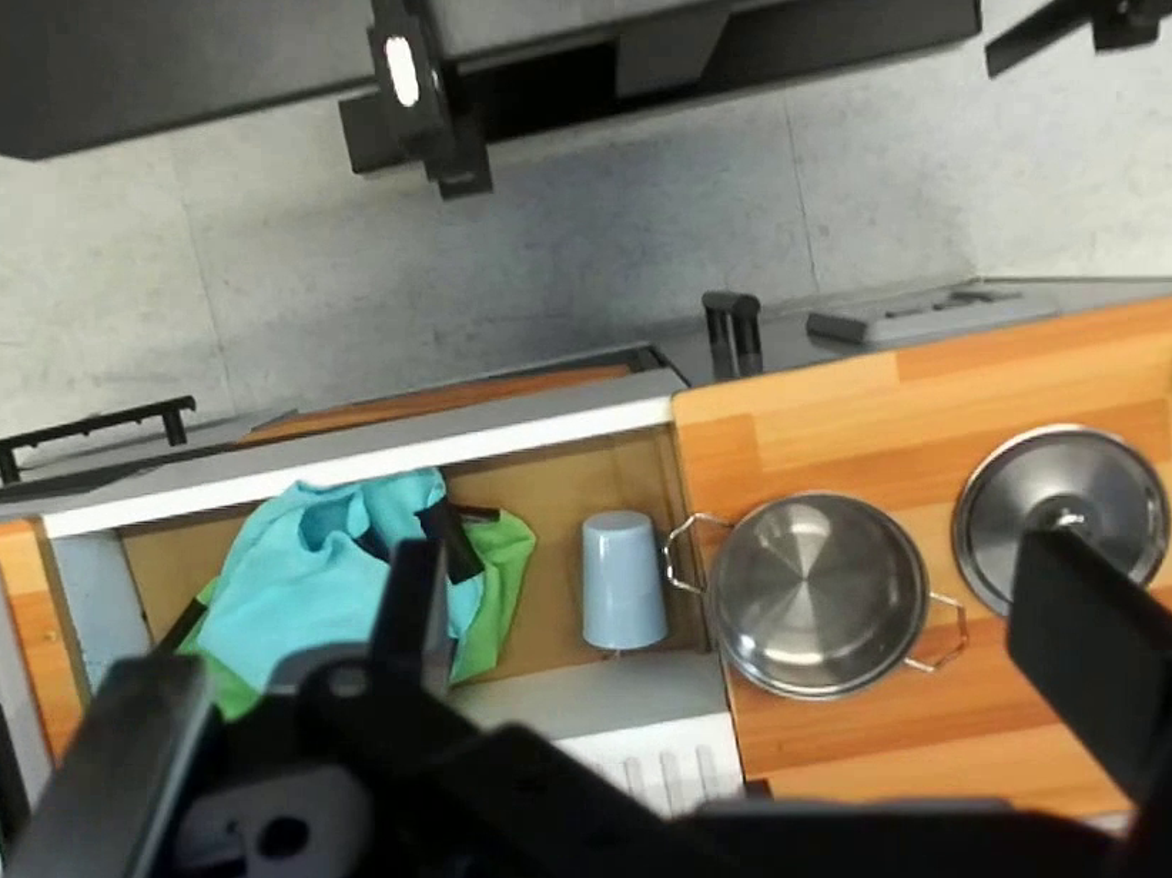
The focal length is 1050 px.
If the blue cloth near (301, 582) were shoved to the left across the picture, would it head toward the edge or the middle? the edge
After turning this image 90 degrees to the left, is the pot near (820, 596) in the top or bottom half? top
